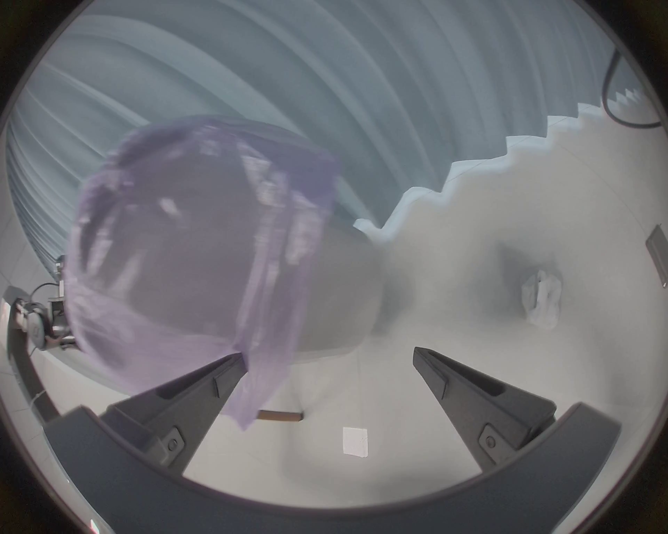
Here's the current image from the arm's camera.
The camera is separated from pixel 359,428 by 33.5cm.
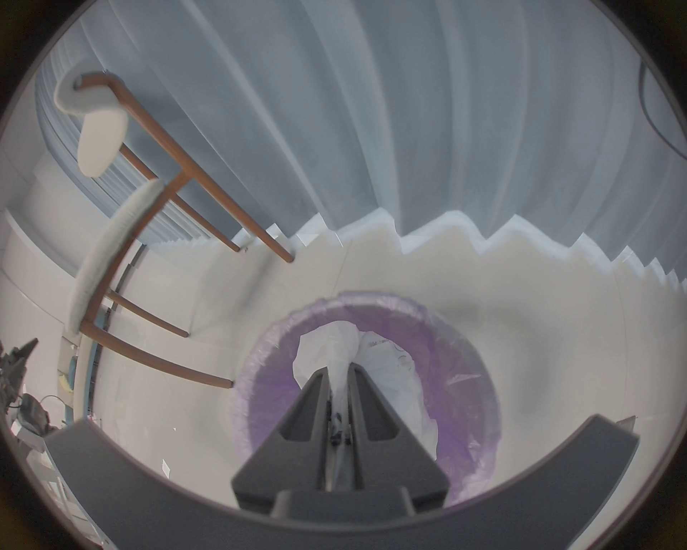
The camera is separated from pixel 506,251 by 35.5cm.
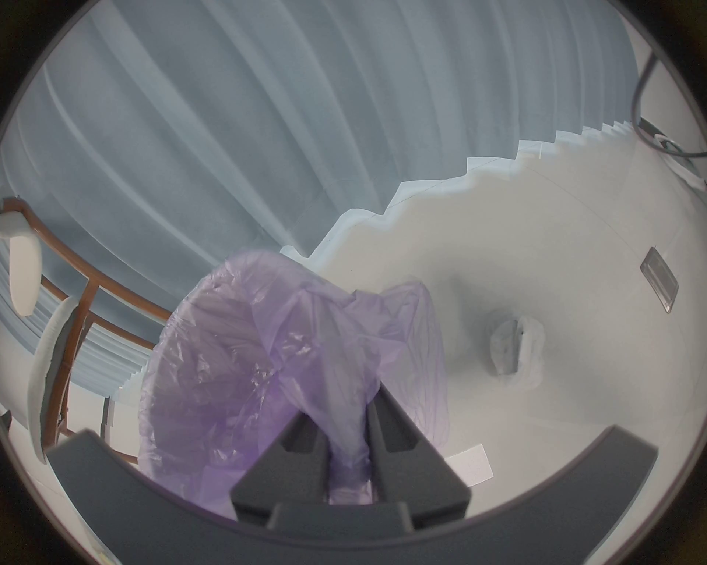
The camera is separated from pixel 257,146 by 27.6cm.
